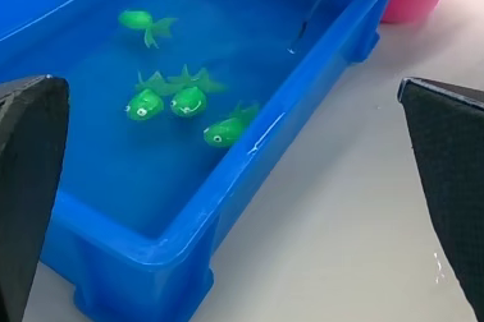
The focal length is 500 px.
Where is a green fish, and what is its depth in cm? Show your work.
Location: (138, 21)
Edges: (119, 22), (169, 34)
Size in pixels = √((169 - 119)² + (34 - 22)²) = 51 px
Real size ≈ 3.3 cm
Depth = focal length × real size / size in pixels = 500 × 3.3 / 51 = 32.4 cm
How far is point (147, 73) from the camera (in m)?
0.291
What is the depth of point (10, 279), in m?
0.067
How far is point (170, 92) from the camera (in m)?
0.281
